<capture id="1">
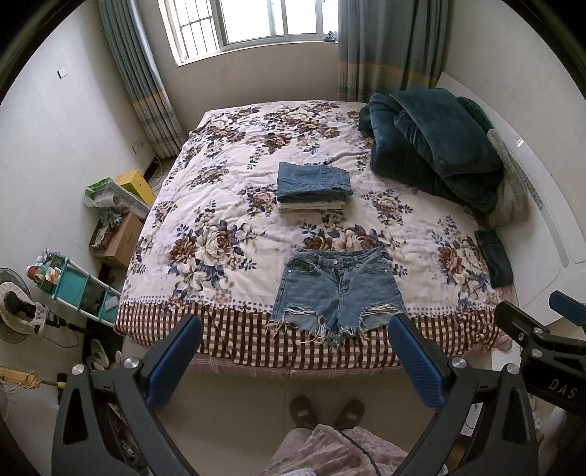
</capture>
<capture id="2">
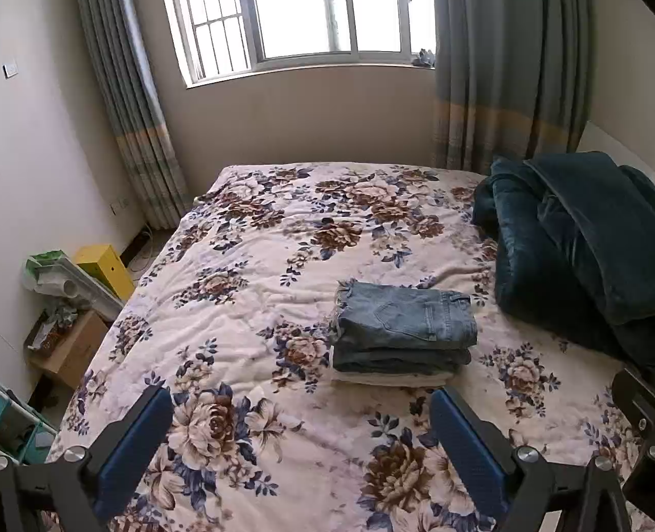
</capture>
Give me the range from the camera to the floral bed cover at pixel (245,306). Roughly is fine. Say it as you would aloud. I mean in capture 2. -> eighty-nine centimetres
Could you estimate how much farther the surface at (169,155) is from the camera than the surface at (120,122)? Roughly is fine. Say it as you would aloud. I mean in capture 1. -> sixty-nine centimetres
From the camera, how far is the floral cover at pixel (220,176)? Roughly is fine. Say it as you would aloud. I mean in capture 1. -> one hundred fifteen centimetres
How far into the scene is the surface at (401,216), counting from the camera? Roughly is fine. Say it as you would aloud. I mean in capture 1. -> ninety-five centimetres
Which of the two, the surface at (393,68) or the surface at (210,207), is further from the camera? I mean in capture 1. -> the surface at (393,68)
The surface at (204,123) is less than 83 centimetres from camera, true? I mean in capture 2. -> no
